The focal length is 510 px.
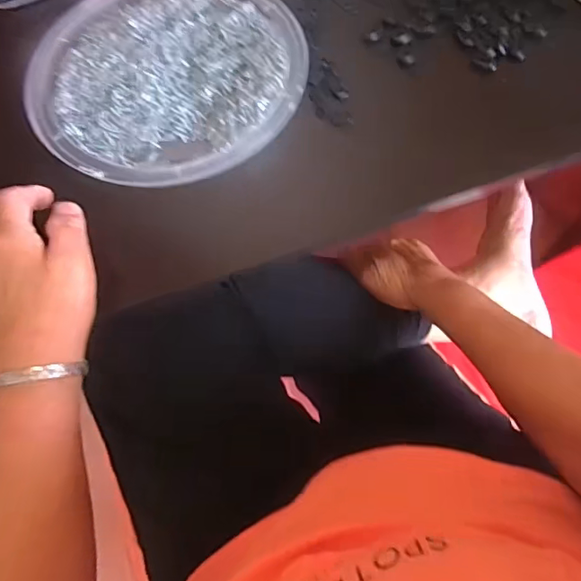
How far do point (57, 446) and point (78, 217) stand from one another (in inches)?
5.79

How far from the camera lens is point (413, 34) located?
0.431 metres

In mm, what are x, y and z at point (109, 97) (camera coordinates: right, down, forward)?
(-155, -172, 429)

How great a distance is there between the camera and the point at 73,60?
17.36 inches

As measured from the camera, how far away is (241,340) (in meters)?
0.468

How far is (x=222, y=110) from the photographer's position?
1.380ft

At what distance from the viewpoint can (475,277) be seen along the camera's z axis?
1.770 ft

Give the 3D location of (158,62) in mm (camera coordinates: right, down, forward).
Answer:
(-116, -208, 434)

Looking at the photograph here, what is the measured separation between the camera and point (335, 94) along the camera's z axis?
418 millimetres

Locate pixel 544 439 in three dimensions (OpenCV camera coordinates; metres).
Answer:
(0.186, 0.101, 0.379)

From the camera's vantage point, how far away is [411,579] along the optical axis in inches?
8.81

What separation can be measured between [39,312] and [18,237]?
0.050 m

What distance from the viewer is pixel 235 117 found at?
415 millimetres

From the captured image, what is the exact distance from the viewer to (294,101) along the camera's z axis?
0.414 meters
